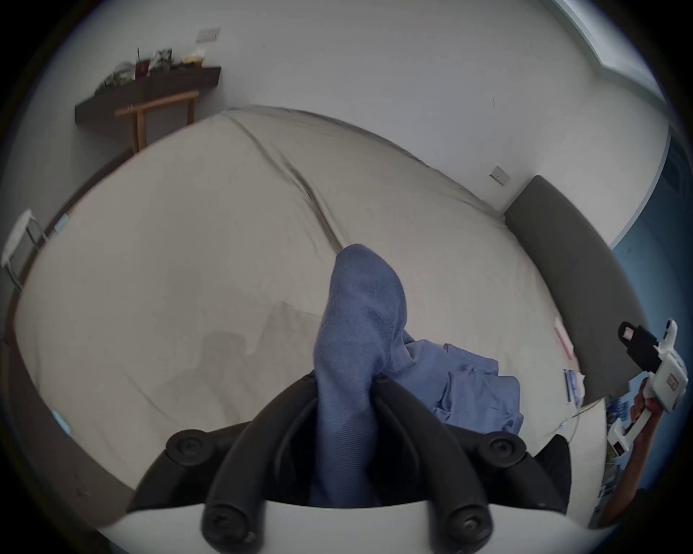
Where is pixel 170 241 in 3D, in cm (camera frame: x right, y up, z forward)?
(-28.0, 5.9, 24.3)

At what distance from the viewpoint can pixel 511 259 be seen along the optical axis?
770mm

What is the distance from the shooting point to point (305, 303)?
10.87 inches

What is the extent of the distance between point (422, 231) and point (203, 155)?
2.095ft

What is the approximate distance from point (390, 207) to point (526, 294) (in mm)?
666

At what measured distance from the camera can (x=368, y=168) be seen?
0.66 meters

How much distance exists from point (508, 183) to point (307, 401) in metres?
1.84

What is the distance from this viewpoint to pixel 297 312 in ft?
0.87

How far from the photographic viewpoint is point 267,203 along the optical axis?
1.205ft

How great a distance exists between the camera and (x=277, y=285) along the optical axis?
10.88 inches

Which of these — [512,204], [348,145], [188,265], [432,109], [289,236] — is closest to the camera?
[188,265]

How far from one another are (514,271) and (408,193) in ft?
1.90

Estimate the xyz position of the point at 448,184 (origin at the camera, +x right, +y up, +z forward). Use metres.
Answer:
(0.602, 0.558, 1.044)

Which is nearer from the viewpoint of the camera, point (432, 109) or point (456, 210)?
point (456, 210)

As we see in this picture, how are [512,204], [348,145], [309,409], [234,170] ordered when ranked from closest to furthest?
[309,409], [234,170], [348,145], [512,204]

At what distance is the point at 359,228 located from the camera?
1.383ft

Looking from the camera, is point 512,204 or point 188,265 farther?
point 512,204

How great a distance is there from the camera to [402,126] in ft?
3.27

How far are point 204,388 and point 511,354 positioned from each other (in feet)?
1.99

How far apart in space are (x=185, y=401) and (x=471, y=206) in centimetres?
129.1

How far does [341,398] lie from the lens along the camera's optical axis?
7.6 cm

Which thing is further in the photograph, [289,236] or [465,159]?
[465,159]

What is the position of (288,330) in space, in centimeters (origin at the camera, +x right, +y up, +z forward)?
(-7.3, -6.6, 24.6)
